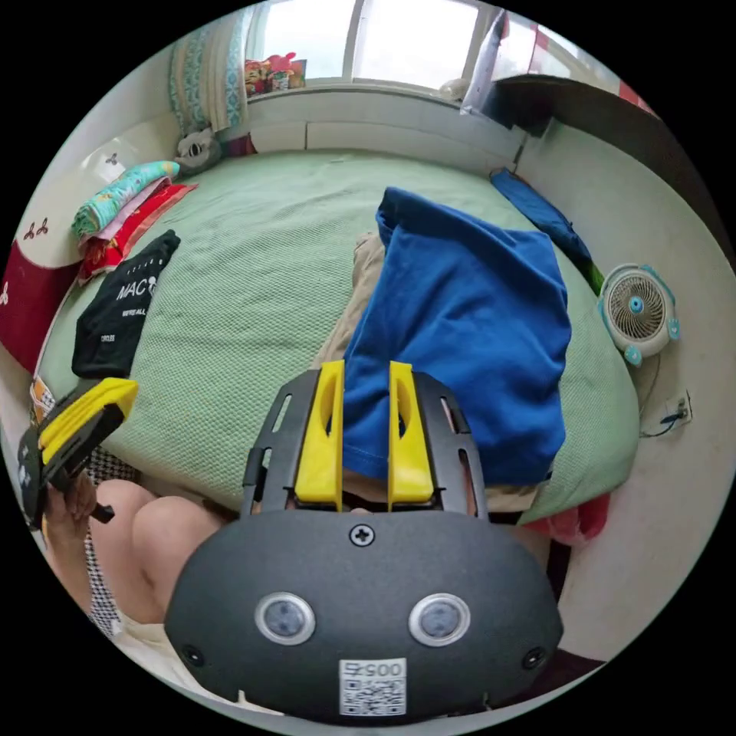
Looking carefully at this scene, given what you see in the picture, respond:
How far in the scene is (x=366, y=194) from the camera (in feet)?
1.851

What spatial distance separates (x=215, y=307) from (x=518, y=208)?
1250mm

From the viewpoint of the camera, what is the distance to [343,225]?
0.454m

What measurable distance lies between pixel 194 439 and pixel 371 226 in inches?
22.36

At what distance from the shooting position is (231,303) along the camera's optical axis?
0.344 metres

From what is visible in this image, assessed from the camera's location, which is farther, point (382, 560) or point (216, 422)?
point (216, 422)

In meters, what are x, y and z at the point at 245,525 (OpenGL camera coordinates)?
(-0.033, -0.041, -0.044)

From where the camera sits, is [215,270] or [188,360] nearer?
[188,360]

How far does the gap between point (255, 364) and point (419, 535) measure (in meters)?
0.322

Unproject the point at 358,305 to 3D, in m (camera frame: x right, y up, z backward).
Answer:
(-0.011, 0.071, -0.220)

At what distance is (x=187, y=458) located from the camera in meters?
0.237

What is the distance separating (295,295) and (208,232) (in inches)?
17.04

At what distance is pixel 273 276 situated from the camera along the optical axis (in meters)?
0.370

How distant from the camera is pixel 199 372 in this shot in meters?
0.286

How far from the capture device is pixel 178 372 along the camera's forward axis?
0.280 m

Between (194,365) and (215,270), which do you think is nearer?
(194,365)

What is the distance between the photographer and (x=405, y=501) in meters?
0.060
